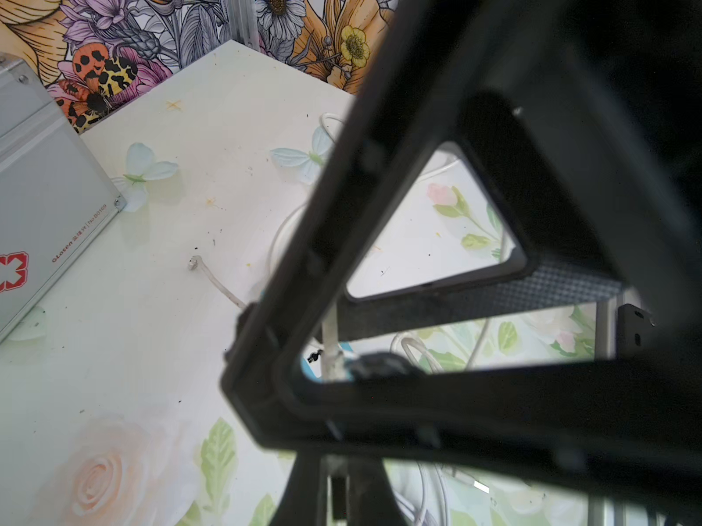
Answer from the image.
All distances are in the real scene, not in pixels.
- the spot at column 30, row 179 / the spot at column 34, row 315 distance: 12.7 centimeters
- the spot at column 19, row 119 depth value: 22.2 centimeters
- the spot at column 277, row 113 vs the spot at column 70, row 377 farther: the spot at column 277, row 113
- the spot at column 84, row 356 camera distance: 27.2 centimeters
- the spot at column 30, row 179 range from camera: 24.4 centimeters
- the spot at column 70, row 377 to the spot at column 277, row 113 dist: 41.3 centimeters
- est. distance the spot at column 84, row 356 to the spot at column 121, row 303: 5.3 centimeters
